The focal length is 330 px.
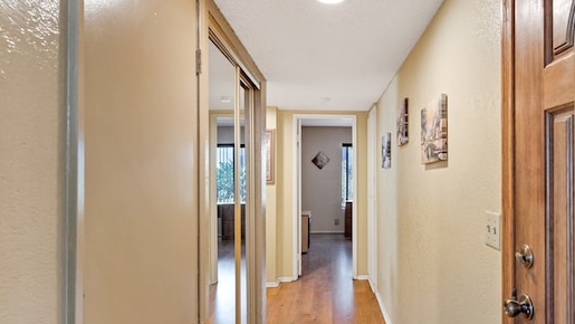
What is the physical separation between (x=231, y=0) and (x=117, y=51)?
903 millimetres

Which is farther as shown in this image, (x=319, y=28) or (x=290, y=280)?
(x=290, y=280)

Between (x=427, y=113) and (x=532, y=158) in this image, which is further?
(x=427, y=113)

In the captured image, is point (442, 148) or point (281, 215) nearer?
point (442, 148)

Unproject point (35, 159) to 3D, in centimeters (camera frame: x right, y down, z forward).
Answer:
(-42, 0, 57)

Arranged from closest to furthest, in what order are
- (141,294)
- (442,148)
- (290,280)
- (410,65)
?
(141,294), (442,148), (410,65), (290,280)

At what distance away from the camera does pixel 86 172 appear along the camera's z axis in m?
0.74

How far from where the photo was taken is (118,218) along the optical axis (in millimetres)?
871

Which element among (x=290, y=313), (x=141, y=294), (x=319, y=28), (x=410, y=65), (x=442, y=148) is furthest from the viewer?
(x=290, y=313)

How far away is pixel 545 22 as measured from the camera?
0.85 meters

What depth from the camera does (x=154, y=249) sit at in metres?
1.04

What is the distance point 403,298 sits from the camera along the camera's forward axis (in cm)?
239

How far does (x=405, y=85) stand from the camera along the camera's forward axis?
2364 mm

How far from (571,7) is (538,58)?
14 centimetres

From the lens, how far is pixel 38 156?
58cm

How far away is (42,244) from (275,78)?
2502mm

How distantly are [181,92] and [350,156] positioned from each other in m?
6.61

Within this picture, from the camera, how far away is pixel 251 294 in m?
2.49

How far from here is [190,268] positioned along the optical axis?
4.23ft

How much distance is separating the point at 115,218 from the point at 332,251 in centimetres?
526

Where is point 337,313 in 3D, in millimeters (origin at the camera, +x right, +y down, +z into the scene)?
(497, 1487, 3166)

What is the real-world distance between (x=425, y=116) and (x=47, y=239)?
1.78 m

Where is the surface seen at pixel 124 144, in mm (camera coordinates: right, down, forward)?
(-434, -45, 903)
